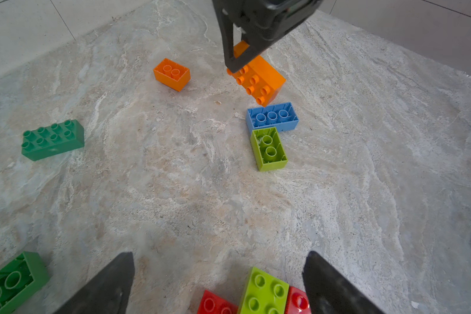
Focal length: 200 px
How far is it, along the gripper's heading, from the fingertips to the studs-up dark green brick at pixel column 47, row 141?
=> Approximately 16.1 centimeters.
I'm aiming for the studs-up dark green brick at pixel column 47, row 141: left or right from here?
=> Left.
